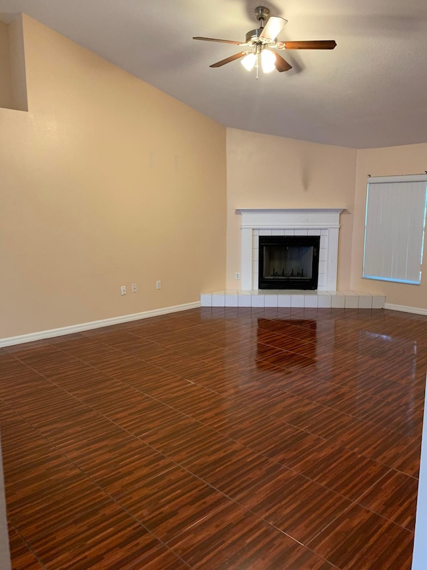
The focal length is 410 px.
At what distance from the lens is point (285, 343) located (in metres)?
4.47

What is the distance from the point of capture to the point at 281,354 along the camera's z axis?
413 cm

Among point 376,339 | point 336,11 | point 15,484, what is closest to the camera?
point 15,484

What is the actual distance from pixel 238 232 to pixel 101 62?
9.87 ft

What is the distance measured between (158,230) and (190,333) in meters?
1.55

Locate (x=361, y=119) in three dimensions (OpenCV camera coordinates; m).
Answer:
(1.84, -2.05, 5.08)

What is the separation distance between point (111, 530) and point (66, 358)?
2410mm

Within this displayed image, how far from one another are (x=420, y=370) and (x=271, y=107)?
349 centimetres

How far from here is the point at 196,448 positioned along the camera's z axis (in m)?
2.45

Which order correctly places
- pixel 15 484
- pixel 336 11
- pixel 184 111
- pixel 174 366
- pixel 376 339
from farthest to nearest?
1. pixel 184 111
2. pixel 376 339
3. pixel 174 366
4. pixel 336 11
5. pixel 15 484

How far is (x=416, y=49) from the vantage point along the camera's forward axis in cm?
337

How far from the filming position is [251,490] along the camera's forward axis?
2070 mm

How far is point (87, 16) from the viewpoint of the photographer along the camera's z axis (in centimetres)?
384

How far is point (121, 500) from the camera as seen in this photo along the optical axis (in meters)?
2.00

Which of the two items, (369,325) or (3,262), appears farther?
(369,325)

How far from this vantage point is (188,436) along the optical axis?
8.46 ft

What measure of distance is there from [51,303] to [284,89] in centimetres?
350

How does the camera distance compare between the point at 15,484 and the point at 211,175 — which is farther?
the point at 211,175

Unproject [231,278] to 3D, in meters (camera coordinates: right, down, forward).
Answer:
(0.28, -0.11, 6.57)

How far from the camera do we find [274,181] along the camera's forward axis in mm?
6340

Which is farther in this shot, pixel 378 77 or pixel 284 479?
pixel 378 77

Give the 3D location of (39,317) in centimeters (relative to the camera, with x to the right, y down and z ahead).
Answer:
(-190, 35, 446)

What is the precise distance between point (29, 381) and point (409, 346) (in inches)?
148
